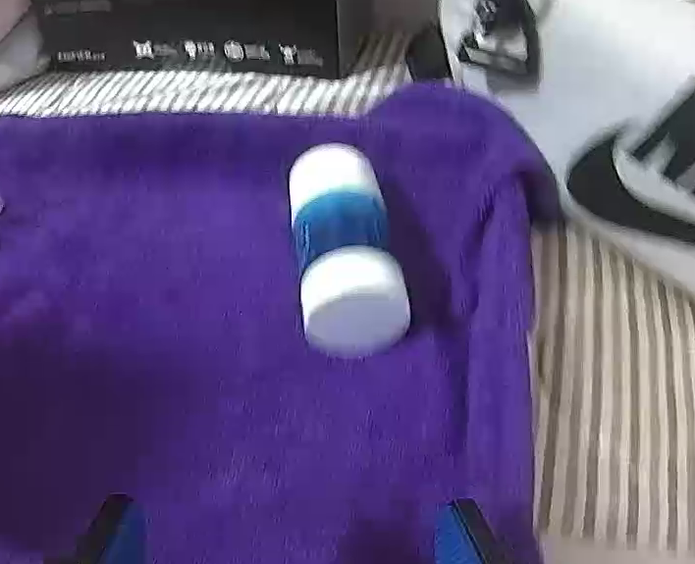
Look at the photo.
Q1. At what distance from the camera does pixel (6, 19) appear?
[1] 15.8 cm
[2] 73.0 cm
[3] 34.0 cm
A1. 3

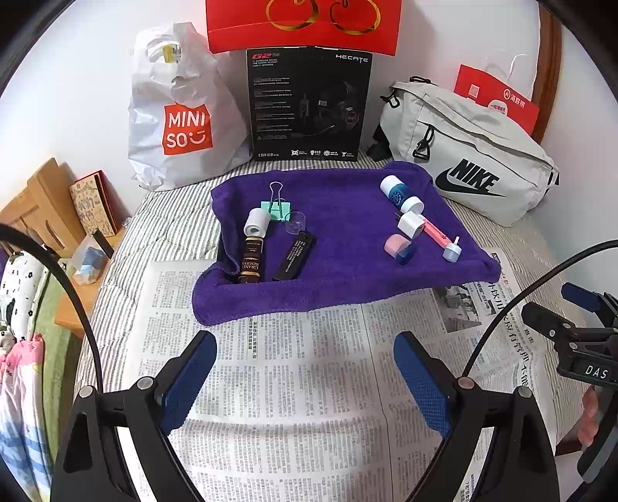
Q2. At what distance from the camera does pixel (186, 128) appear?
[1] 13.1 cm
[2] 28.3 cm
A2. 2

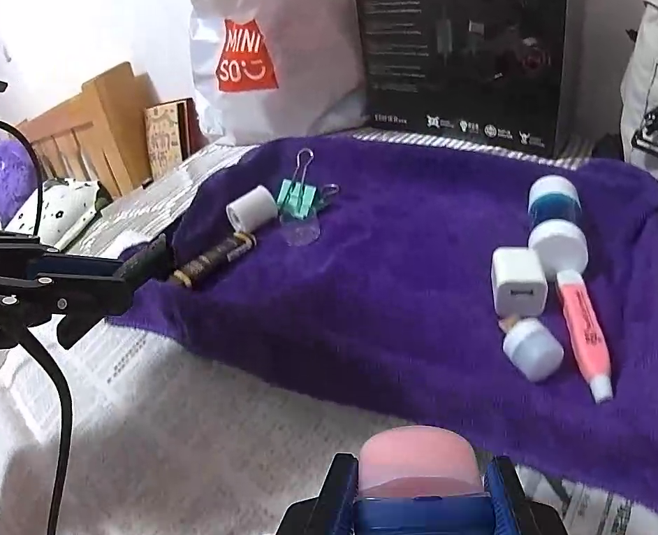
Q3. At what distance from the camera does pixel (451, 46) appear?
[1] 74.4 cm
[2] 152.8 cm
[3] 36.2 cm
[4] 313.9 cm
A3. 3

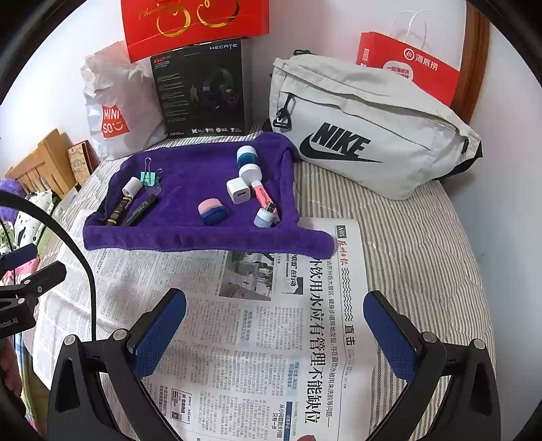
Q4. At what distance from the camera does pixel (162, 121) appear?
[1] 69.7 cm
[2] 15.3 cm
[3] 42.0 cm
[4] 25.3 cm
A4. 3

